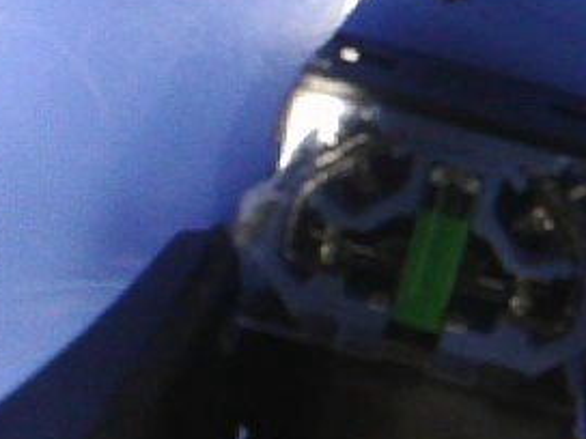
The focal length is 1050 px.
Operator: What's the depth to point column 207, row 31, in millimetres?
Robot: Roughly 130 mm.
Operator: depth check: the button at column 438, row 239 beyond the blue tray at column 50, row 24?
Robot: No
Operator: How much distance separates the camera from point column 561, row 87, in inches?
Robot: Somewhere near 4.8 in.
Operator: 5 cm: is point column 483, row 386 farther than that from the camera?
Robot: Yes
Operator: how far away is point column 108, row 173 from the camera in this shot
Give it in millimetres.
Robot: Approximately 138 mm.
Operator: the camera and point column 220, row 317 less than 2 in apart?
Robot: No
